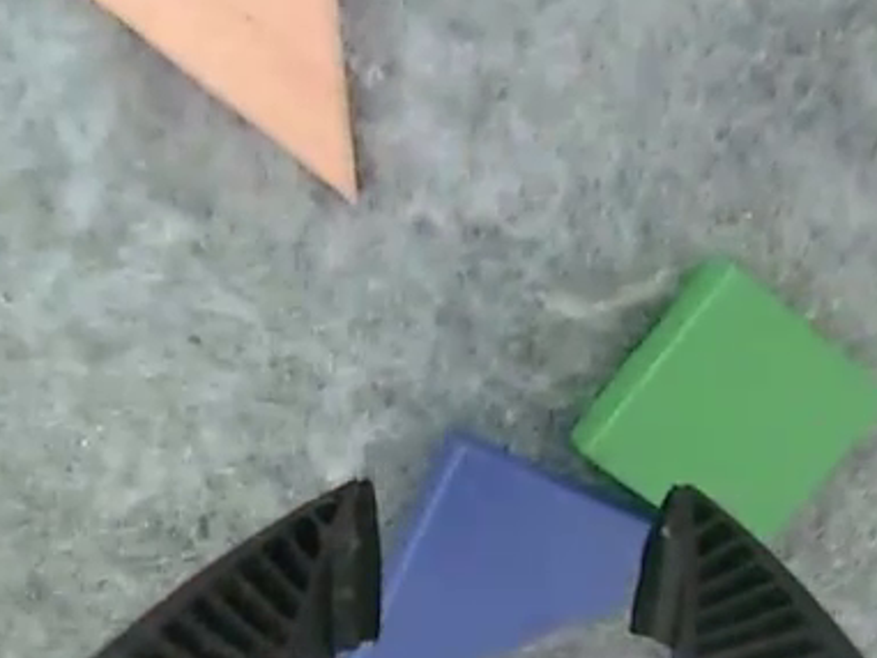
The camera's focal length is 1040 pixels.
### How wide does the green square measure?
Approximately 3.7 centimetres

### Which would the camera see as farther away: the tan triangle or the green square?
The green square

